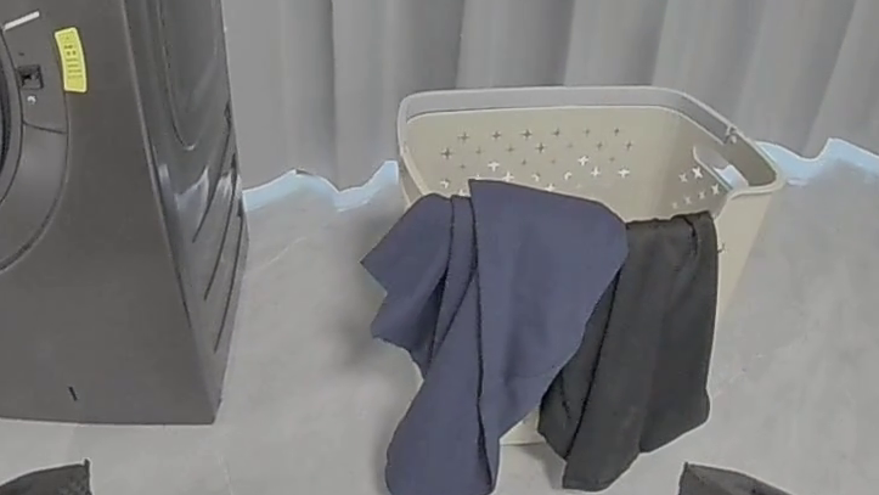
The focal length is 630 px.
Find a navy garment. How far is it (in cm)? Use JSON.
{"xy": [492, 275], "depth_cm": 50.8}
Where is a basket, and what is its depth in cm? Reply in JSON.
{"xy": [647, 152], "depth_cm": 78.4}
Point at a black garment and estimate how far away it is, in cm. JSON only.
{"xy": [630, 392], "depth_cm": 56.2}
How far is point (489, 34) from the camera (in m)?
1.063
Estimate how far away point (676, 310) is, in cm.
54.5
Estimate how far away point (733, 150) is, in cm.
65.3
